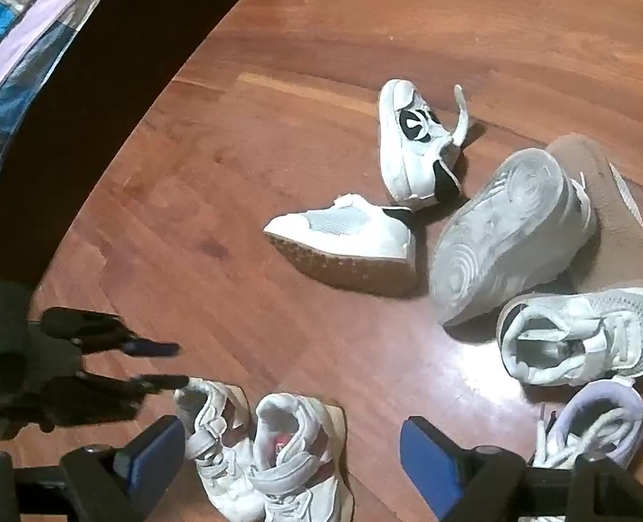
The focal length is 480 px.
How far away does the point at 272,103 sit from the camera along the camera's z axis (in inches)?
27.58

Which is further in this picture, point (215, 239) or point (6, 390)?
point (215, 239)

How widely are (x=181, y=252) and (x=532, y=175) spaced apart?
0.50 meters

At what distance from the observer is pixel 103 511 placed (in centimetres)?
6.4

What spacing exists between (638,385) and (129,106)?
96.8 cm

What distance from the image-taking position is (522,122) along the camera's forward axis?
1.526 feet

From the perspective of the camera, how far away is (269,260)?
0.57 meters

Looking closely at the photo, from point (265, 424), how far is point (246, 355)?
0.13 metres

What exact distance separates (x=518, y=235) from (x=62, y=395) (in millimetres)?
382

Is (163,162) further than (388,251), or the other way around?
(163,162)

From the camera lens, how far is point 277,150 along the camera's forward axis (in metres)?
0.65

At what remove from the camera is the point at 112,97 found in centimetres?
87.0

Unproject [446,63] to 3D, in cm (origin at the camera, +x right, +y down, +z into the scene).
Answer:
(15.7, -24.9, 55.3)

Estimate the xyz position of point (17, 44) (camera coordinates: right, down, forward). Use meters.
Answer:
(-0.554, -0.427, 0.704)

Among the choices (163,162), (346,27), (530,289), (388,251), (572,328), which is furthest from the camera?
(163,162)

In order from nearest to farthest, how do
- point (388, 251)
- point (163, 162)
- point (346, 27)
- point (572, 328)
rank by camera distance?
point (572, 328) → point (388, 251) → point (346, 27) → point (163, 162)

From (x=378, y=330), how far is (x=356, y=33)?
0.47 m

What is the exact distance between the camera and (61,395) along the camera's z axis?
1.164 ft

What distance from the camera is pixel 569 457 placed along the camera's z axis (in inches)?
10.07

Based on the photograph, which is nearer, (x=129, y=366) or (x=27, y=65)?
(x=129, y=366)

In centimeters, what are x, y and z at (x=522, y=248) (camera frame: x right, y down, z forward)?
(14.1, -1.2, 31.8)

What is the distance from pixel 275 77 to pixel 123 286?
409 mm

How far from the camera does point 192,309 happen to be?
607 mm
